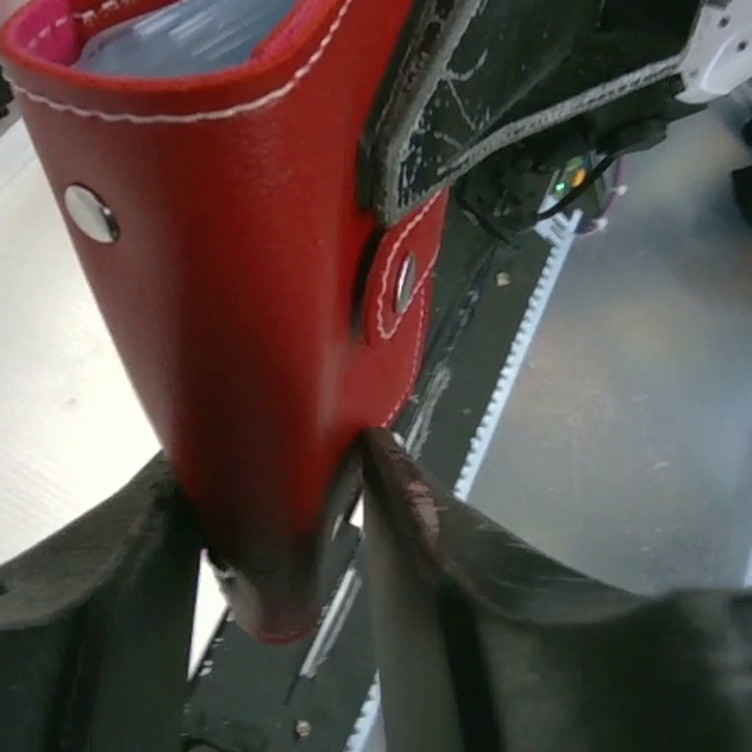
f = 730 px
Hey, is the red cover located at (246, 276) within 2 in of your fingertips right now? No.
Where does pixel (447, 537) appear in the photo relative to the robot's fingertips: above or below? Below.
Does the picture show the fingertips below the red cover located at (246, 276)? Yes.
